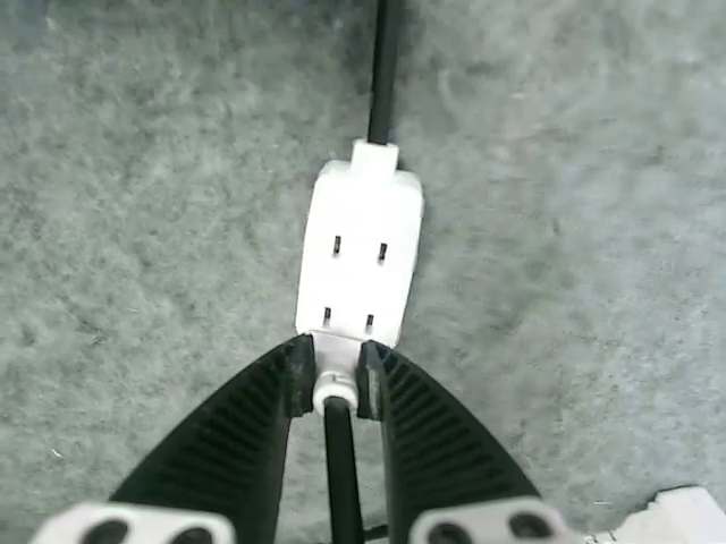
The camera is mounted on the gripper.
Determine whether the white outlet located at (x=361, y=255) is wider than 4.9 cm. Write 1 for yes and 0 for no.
0
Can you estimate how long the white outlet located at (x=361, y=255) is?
approx. 5.3 cm
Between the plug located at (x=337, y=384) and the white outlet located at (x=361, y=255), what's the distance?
approx. 3.8 cm
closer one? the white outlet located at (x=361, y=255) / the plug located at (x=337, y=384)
the plug
